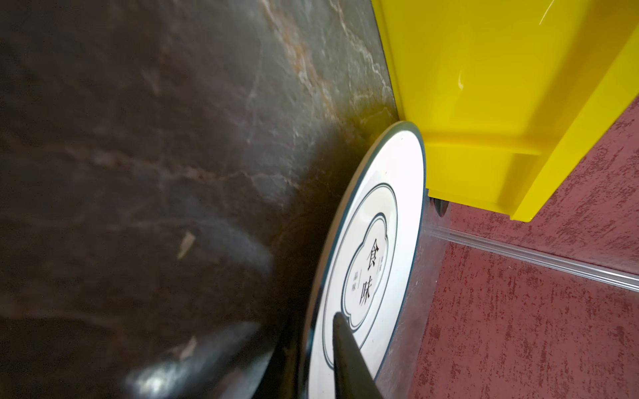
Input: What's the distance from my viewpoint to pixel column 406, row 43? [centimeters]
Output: 11.4 cm
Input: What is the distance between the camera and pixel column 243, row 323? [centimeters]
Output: 7.8 cm
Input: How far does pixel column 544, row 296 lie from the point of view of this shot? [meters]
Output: 0.707 m
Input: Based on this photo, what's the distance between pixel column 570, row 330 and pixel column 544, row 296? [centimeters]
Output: 9.0 cm
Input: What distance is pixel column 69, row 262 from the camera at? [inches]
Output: 1.6 in
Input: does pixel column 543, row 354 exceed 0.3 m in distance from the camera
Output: Yep
